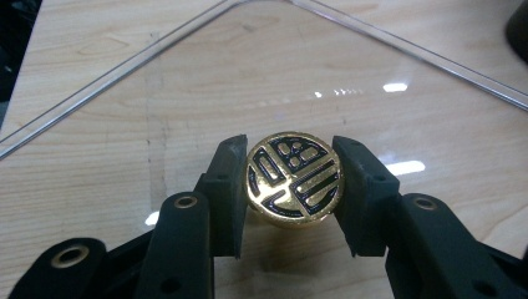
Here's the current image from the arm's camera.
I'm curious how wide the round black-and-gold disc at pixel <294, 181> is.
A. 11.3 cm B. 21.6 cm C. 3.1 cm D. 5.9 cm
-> C
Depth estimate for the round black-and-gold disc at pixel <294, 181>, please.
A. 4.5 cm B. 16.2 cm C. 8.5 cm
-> C
